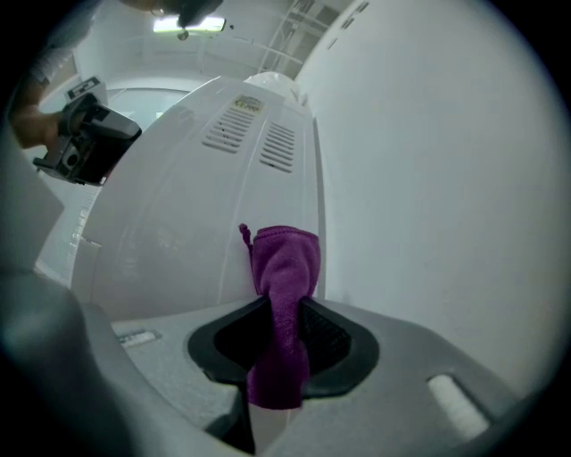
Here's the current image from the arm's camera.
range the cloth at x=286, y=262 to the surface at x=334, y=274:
8 cm
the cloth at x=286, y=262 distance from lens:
11 cm
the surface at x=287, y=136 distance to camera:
22 cm
